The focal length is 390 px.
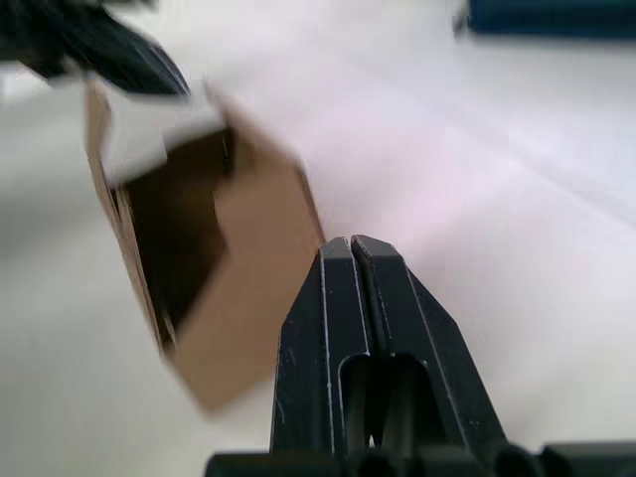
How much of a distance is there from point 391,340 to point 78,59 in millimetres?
220

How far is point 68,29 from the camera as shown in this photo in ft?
0.625

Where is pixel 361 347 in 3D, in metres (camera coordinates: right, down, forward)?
(0.007, 0.017, 0.060)

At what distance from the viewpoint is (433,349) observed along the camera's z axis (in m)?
0.061

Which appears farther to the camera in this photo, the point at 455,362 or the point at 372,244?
the point at 372,244

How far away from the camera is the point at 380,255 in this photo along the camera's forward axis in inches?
2.98

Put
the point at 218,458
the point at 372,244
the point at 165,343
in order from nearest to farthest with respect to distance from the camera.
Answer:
the point at 218,458
the point at 372,244
the point at 165,343

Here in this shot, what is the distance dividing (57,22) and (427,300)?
0.225m

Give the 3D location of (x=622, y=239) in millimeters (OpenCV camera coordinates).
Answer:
(166, 2, 209)

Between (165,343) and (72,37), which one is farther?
(72,37)

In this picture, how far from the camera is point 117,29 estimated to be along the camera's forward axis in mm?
197

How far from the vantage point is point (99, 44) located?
191 millimetres

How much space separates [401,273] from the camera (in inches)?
2.81

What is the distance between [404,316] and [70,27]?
22.0cm

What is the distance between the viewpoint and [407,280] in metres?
0.070

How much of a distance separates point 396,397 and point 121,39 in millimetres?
214

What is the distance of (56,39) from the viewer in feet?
0.635
